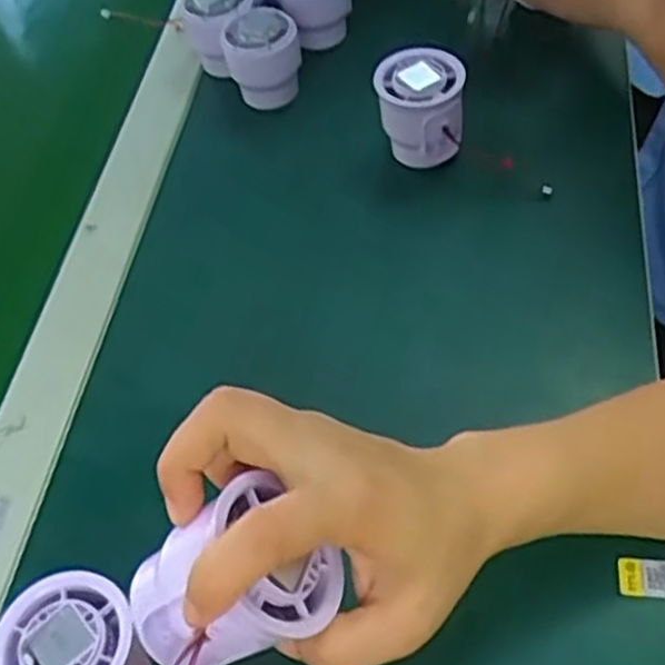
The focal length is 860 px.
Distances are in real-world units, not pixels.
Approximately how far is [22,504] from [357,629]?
21.4 centimetres

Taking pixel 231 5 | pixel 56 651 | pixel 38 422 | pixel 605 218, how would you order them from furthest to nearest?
1. pixel 231 5
2. pixel 605 218
3. pixel 38 422
4. pixel 56 651

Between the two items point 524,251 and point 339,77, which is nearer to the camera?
point 524,251

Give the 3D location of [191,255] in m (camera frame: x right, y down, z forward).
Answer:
(-0.085, -0.047, 0.517)

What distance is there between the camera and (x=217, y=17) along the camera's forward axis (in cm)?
56.2

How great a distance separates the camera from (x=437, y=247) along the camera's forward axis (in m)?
0.516

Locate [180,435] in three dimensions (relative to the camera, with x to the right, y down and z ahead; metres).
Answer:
(-0.047, 0.032, 0.269)

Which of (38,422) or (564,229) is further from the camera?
(564,229)

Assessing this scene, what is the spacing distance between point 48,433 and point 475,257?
25.8 cm

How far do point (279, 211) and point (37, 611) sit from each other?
0.287 m

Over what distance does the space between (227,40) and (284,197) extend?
110 mm

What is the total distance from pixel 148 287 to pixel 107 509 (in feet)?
0.458

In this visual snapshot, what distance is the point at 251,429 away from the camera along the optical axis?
270 mm

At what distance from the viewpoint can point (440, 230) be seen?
518mm

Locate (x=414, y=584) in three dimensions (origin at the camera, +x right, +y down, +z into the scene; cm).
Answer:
(2.6, 8.1, 27.7)

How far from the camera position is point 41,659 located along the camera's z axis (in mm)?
322

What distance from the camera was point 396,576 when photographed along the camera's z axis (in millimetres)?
277

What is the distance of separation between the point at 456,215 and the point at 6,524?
0.990 feet

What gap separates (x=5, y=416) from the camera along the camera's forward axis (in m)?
0.458

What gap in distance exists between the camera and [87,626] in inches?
12.89

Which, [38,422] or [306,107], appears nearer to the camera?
[38,422]

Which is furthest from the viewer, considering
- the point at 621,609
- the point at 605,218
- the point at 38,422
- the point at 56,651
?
the point at 605,218

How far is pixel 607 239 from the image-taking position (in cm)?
50.2
